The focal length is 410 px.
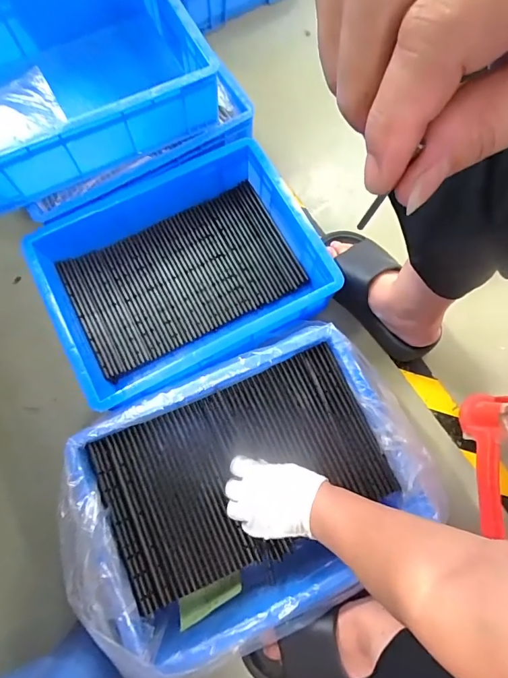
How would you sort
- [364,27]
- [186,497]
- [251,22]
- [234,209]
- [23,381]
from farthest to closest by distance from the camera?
1. [251,22]
2. [234,209]
3. [23,381]
4. [186,497]
5. [364,27]

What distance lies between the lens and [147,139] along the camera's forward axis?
66.0 centimetres

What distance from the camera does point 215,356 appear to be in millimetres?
584

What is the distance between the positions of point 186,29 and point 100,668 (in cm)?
89.4

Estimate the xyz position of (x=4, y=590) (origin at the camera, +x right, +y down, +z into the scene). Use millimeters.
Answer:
(-352, 355, 576)

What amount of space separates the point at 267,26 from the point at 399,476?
0.970 meters

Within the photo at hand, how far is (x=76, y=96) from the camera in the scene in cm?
71.3

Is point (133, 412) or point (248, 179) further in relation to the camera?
point (248, 179)

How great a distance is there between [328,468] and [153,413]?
10.00 inches

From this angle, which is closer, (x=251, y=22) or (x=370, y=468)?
(x=370, y=468)

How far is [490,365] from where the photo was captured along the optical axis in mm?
695

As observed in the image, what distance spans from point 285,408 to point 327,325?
0.134 m

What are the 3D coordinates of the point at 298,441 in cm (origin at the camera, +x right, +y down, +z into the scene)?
(6.4, 14.6, 58.0)

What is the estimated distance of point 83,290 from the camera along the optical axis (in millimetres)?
689

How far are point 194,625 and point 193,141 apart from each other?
0.729 metres

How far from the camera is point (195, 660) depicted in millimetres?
479

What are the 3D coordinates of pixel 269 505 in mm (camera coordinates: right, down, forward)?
(18, 193, 472)

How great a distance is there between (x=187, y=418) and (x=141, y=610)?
0.239 m

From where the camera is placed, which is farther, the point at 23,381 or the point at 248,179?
the point at 248,179

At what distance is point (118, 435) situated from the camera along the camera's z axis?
1.854ft

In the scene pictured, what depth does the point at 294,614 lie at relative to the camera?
1.614ft

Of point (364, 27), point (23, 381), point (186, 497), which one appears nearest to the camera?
point (364, 27)

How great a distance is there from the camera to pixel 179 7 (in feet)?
2.034
